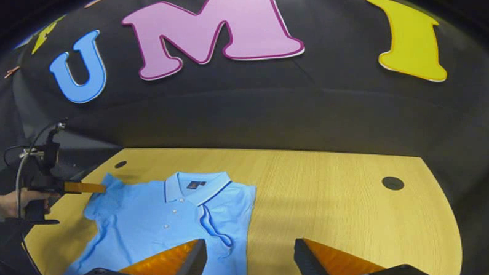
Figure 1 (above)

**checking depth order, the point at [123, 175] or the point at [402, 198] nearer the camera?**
the point at [402, 198]

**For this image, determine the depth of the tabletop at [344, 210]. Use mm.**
310 mm

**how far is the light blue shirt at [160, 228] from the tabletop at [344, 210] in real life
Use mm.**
390 mm

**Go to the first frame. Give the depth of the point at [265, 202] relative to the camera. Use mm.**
367 mm

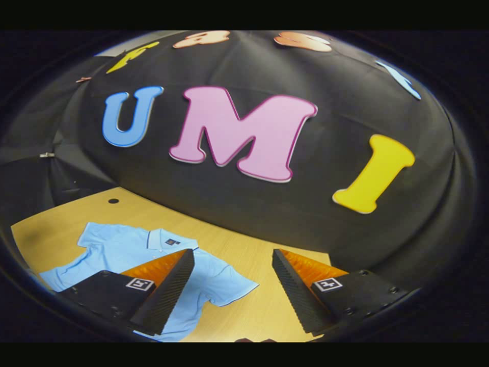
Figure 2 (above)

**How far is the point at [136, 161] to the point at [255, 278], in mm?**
676 mm

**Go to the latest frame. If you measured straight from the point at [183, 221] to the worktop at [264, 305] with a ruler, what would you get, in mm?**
501 mm

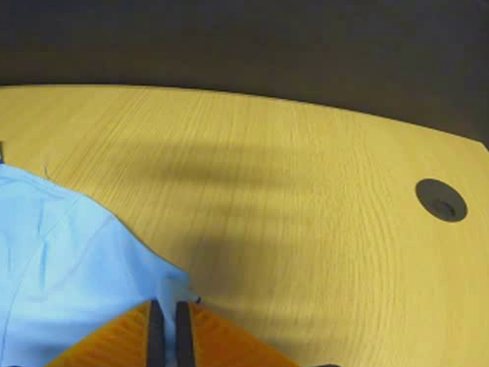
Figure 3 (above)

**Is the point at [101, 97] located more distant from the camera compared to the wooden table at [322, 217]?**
yes

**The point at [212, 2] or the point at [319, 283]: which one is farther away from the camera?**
the point at [212, 2]

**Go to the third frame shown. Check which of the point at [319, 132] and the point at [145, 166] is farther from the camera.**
the point at [319, 132]

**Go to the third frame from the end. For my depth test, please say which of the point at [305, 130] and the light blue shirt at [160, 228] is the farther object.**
the point at [305, 130]

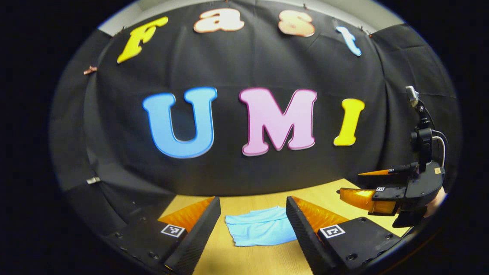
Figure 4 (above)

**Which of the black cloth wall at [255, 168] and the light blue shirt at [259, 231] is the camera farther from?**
the black cloth wall

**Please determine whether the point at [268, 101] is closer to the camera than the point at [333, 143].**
yes

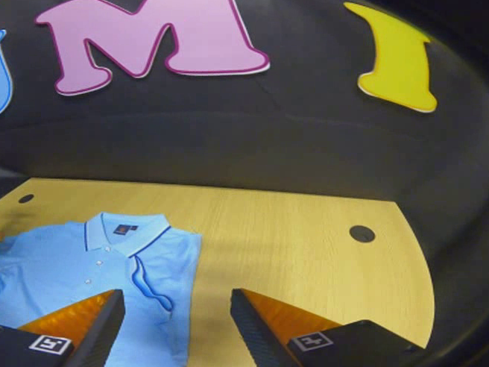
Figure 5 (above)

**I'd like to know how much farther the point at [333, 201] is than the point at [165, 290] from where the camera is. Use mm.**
286 mm

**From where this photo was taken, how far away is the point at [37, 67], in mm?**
230 mm

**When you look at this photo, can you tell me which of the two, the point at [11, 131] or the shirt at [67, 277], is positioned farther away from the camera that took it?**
the point at [11, 131]

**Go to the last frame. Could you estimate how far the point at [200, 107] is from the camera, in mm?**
382 mm

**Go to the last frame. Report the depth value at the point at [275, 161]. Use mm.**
493 mm

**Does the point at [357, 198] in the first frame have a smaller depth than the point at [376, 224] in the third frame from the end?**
no

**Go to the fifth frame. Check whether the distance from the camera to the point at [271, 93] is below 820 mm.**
yes

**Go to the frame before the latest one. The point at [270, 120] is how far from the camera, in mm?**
590 mm

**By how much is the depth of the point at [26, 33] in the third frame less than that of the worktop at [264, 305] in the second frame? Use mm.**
77 mm

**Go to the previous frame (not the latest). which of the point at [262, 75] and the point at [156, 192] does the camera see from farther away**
the point at [156, 192]

